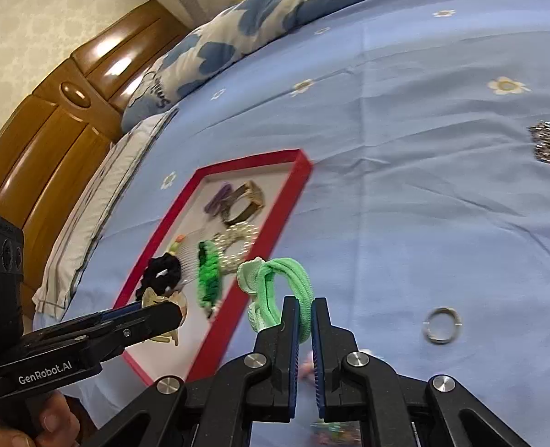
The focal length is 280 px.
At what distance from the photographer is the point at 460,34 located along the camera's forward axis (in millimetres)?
299

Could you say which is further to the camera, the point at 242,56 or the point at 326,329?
the point at 242,56

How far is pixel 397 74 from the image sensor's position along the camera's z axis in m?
0.319

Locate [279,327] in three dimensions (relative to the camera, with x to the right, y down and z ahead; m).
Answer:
(0.001, 0.036, 0.095)

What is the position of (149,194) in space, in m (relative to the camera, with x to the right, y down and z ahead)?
(-0.279, -0.064, 0.577)

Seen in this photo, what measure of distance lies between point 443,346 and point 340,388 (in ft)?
0.375

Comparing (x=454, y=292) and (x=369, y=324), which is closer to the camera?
(x=454, y=292)

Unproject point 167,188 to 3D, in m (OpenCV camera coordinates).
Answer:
(-0.213, -0.069, 0.528)

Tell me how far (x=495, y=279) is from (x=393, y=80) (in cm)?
29.1

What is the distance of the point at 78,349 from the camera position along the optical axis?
102mm

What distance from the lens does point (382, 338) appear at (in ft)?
0.537

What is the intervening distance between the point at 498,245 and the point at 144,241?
0.492 m

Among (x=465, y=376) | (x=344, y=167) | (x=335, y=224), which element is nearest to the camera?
(x=465, y=376)

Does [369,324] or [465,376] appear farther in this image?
[369,324]

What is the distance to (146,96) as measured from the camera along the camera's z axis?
935mm

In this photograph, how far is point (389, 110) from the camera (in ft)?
0.949

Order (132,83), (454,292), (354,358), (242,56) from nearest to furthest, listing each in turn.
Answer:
(354,358)
(454,292)
(242,56)
(132,83)

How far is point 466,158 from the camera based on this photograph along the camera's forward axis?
0.202 meters

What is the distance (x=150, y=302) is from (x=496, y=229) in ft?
0.825

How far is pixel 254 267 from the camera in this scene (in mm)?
147

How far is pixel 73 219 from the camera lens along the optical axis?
78.6 centimetres

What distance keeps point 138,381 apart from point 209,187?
0.961ft

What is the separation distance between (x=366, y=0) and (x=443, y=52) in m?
0.448
